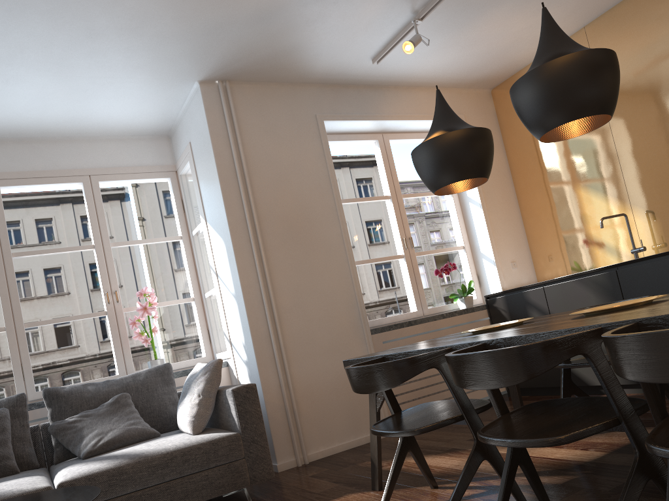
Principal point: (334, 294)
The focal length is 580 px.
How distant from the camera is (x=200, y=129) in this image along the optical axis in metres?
4.23

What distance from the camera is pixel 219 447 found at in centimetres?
317

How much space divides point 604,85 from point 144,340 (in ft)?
11.5

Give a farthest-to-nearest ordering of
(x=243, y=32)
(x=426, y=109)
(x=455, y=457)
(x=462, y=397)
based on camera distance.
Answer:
(x=426, y=109) → (x=243, y=32) → (x=455, y=457) → (x=462, y=397)

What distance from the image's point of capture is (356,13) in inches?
145

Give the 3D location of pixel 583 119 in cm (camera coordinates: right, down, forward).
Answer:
(105, -74, 244)

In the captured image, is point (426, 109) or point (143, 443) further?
point (426, 109)

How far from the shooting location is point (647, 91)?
166 inches

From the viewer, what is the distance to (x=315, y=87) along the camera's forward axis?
15.0ft

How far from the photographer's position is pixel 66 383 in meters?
52.8

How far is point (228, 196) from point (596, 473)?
9.36ft

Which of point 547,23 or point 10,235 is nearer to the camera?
point 547,23

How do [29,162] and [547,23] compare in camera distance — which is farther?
[29,162]

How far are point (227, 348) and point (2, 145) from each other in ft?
7.43

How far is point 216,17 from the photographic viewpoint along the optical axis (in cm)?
340

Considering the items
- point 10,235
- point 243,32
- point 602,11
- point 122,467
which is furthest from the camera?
point 10,235

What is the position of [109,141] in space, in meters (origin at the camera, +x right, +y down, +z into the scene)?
(-1.83, -1.24, 4.70)

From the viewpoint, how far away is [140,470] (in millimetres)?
2961

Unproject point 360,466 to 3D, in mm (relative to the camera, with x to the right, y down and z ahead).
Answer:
(162, 1061, 3540)

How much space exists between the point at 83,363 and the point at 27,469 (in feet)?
179

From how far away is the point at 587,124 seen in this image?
95.3 inches

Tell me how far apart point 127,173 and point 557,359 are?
4.03 m

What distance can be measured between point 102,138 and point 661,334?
14.8ft
